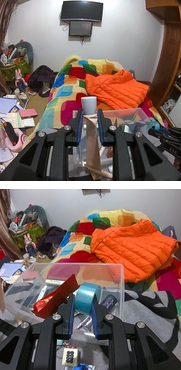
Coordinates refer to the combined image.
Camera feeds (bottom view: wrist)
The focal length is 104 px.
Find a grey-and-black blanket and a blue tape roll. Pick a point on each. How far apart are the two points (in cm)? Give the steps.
Grey-and-black blanket: pixel (146, 311), depth ≈ 17.2 cm
Blue tape roll: pixel (87, 298), depth ≈ 10.5 cm
Offset in the image plane ≈ 14.1 cm
Depth offset = 17.2 − 10.5 = 6.7 cm
Straight-line distance = √(offset in the image plane² + depth offset²) = √(14.1² + 6.7²) = 15.6 cm
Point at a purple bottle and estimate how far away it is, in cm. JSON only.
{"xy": [108, 300], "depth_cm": 20.1}
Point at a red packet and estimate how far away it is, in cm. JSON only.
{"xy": [56, 296], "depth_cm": 21.0}
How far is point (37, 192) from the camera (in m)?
1.313
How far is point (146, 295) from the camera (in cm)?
21.8
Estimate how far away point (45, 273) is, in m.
0.306
